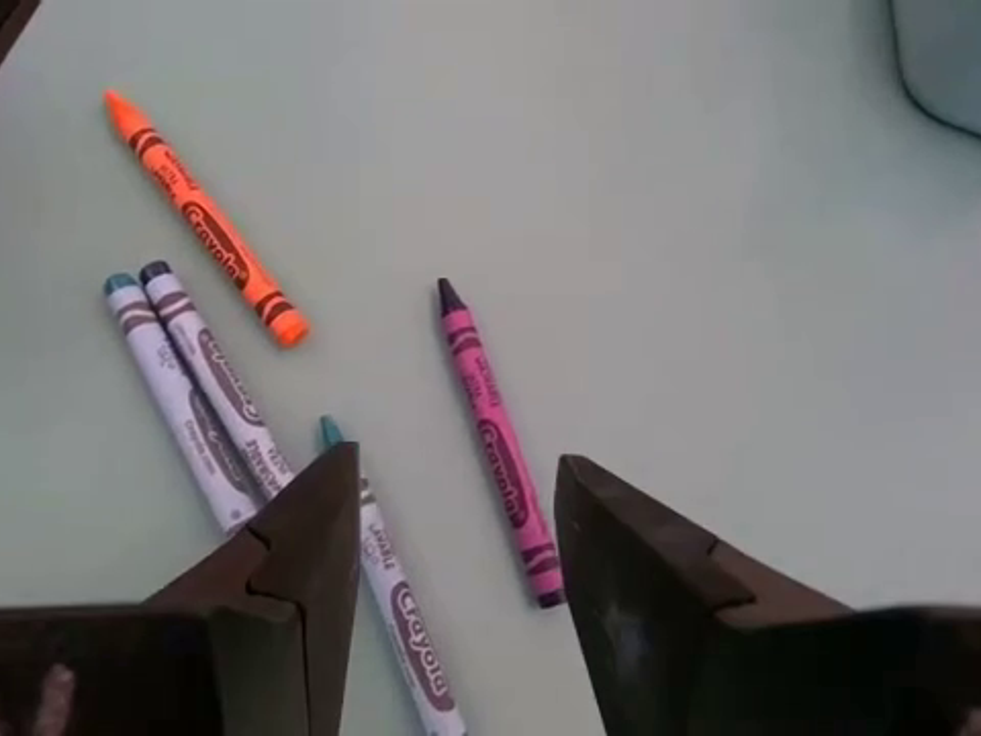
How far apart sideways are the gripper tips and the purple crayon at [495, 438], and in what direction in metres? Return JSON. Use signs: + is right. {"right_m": 0.015}
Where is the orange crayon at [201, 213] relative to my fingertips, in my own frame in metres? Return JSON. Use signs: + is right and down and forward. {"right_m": -0.064, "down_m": -0.033, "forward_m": 0.087}
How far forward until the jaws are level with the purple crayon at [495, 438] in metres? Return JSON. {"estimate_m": 0.063}
